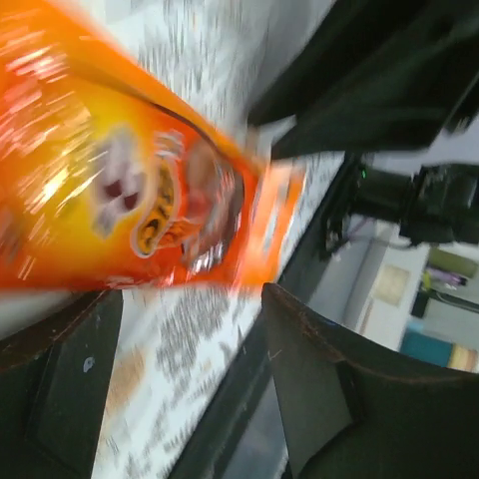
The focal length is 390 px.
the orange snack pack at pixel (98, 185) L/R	left
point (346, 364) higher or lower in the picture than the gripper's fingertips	lower
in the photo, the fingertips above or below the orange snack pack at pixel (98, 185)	below
